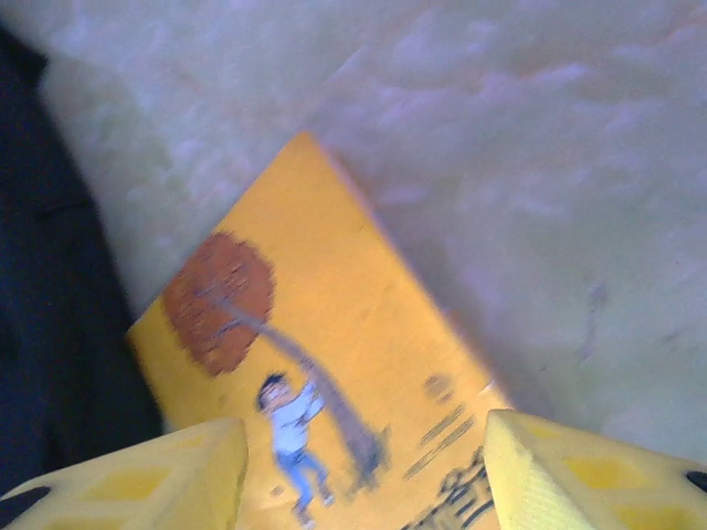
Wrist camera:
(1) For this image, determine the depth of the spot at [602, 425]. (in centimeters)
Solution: 14.3
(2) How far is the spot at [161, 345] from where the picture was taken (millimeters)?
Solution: 208
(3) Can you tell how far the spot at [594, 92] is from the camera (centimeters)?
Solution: 14.4
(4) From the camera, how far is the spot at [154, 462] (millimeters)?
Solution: 72
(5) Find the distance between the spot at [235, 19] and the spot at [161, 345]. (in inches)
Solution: 6.4
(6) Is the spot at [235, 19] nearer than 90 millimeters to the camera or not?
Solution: no
